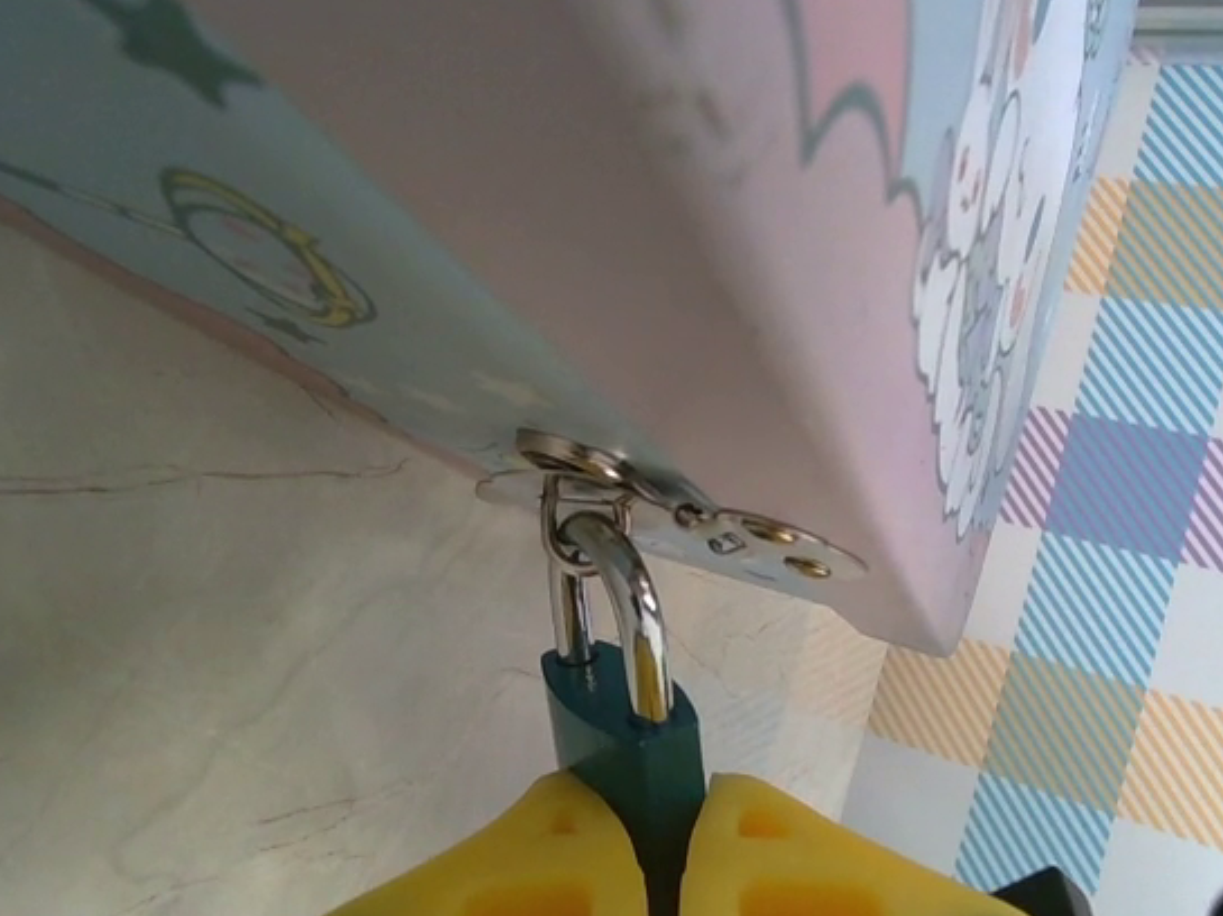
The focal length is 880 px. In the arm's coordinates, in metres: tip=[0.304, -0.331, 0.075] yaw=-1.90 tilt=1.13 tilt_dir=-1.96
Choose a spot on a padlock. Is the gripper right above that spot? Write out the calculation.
Padlock: pixel (631, 748)
Where the gripper would land: (272, 685)
Error right in the image ≈ -0.006 m (measured parallel to the ground, though from here the point appears right of the landing spot)
Error up in the image ≈ 0.017 m (measured parallel to the ground, though from here the point appears below the landing spot)
Image right, in the arm's axes = (cos(yaw), sin(yaw)) = (cos(-1.90), sin(-1.90)) = (-0.323, -0.946)
Image up, in the arm's axes = (-sin(yaw), cos(yaw)) = (0.946, -0.323)
Move = error right × image right + error up × image up = -0.006 × (-0.323, -0.946) + 0.017 × (0.946, -0.323) = (0.018, 0.000) m
Target = tip + move = (0.304, -0.331) + (0.018, 0.000) = (0.322, -0.331) m
Distance to move = √(0.018² + 0.000²) = 0.018 m
Lined up (within 0.02 m)? 0.018 < 0.02, so yes
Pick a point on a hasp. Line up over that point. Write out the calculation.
Hasp: pixel (725, 530)
Where the gripper would land: (272, 685)
Error right in the image ≈ 0.021 m
Error up in the image ≈ 0.025 m
Image right, in the arm's axes = (cos(yaw), sin(yaw)) = (cos(-1.90), sin(-1.90)) = (-0.323, -0.946)
Image up, in the arm's axes = (-sin(yaw), cos(yaw)) = (0.946, -0.323)
Move = error right × image right + error up × image up = 0.021 × (-0.323, -0.946) + 0.025 × (0.946, -0.323) = (0.017, -0.028) m
Target = tip + move = (0.304, -0.331) + (0.017, -0.028) = (0.321, -0.359) m
Distance to move = √(0.017² + (-0.028)²) = 0.033 m
Already lined up (within 0.02 m)? 0.033 ≥ 0.02, so no
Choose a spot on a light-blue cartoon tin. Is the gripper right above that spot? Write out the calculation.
Light-blue cartoon tin: pixel (692, 227)
Where the gripper would land: (272, 685)
Error right in the image ≈ -0.015 m (measured parallel to the ground, though from here the point appears right of the landing spot)
Error up in the image ≈ 0.066 m
Image right, in the arm's axes = (cos(yaw), sin(yaw)) = (cos(-1.90), sin(-1.90)) = (-0.323, -0.946)
Image up, in the arm's axes = (-sin(yaw), cos(yaw)) = (0.946, -0.323)
Move = error right × image right + error up × image up = -0.015 × (-0.323, -0.946) + 0.066 × (0.946, -0.323) = (0.067, -0.007) m
Target = tip + move = (0.304, -0.331) + (0.067, -0.007) = (0.371, -0.338) m
Distance to move = √(0.067² + (-0.007)²) = 0.067 m
Lined up (within 0.02 m)? 0.067 ≥ 0.02, so no
